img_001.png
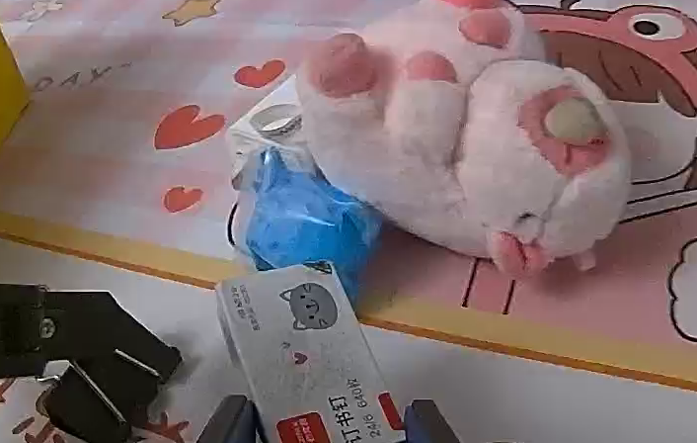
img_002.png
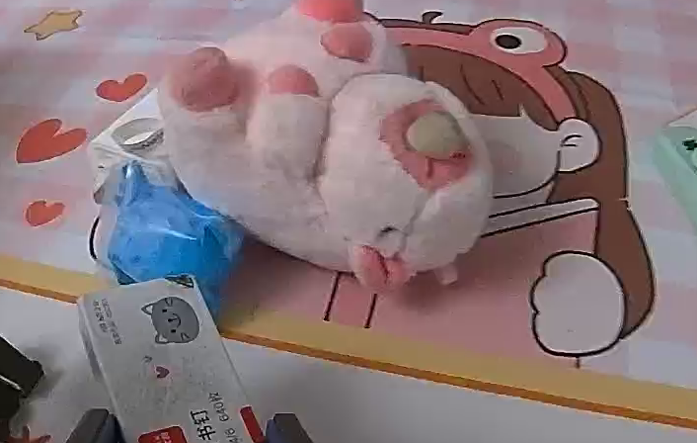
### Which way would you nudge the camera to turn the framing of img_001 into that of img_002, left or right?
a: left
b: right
b

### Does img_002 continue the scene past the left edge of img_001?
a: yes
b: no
b

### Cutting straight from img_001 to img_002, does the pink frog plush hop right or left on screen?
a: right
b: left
b

